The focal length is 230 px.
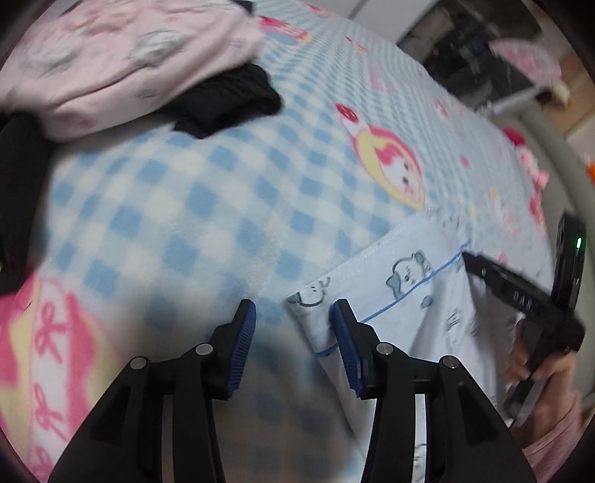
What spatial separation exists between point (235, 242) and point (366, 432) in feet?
0.413

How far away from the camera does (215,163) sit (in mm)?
112

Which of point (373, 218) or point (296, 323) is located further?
point (373, 218)

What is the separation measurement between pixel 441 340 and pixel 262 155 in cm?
17.5

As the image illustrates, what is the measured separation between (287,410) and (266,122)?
0.576 feet

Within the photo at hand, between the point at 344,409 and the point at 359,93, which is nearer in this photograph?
the point at 344,409

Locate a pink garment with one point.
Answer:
(112, 63)

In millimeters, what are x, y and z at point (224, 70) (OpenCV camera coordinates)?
(-47, -124, 121)

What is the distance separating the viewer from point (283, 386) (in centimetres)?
9.2

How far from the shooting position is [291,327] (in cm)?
10.4

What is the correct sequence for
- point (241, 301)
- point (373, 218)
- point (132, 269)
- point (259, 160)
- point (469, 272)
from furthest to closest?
1. point (469, 272)
2. point (373, 218)
3. point (259, 160)
4. point (241, 301)
5. point (132, 269)

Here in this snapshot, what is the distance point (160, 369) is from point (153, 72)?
5.95 inches

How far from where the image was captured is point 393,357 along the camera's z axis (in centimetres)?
6.9

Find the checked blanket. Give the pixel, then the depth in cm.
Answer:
(223, 208), 10.6 cm

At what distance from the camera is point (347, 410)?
0.095 m

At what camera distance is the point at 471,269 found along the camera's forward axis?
191 mm

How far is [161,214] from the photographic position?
0.295ft

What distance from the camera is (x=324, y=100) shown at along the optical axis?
0.198 metres

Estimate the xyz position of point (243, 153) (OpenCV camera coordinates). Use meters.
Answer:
(-0.029, -0.055, 0.124)
